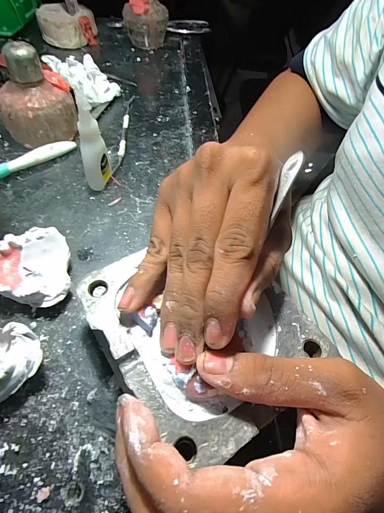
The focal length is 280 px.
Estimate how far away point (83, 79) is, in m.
0.343
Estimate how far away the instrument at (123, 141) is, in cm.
34.2
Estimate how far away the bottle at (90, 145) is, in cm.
25.8
